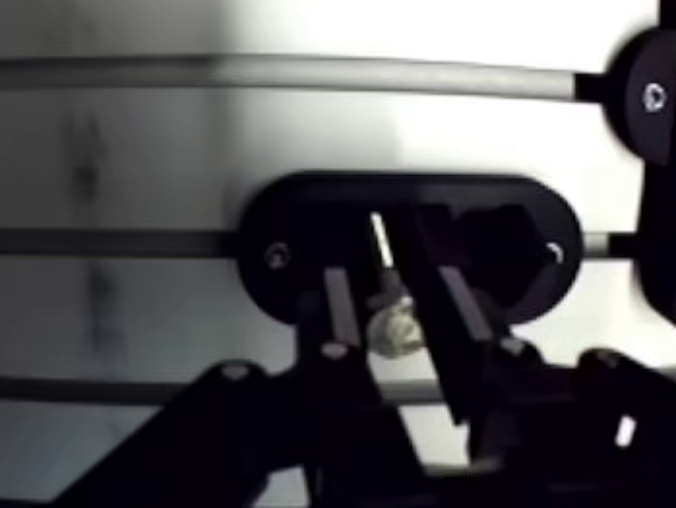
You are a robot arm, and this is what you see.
What is the true 3D distance from pixel 59,394 to pixel 101,398? Answer: 1.4 cm
What is the true 3D distance from pixel 566,233 to pixel 78,2? Answer: 15.5 cm
What is the true 3D distance from pixel 388,338 to pixel 252,30? Answer: 9.0 cm
